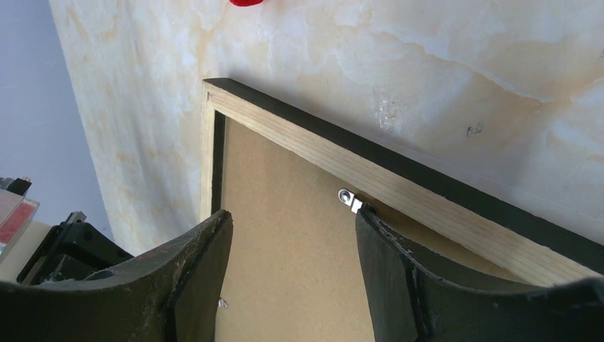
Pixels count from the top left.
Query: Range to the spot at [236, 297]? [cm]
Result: 26.5 centimeters
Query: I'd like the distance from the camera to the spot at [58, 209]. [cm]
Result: 51.2 centimeters
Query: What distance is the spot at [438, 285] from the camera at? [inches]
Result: 2.6 inches
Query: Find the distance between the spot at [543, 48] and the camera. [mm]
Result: 98 millimeters
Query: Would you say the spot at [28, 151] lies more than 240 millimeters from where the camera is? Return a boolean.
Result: True
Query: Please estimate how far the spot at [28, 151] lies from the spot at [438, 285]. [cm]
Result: 61.4 centimeters
